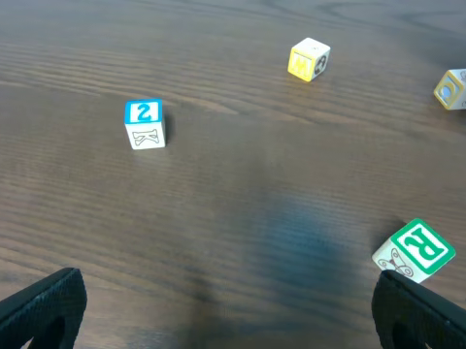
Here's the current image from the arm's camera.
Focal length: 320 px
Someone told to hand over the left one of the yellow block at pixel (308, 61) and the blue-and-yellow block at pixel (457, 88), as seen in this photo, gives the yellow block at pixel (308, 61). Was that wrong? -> No.
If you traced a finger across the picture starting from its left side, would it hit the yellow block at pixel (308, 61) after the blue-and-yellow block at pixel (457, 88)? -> No.
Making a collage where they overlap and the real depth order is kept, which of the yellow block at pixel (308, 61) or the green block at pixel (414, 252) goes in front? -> The green block.
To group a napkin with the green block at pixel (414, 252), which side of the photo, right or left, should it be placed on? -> Right.
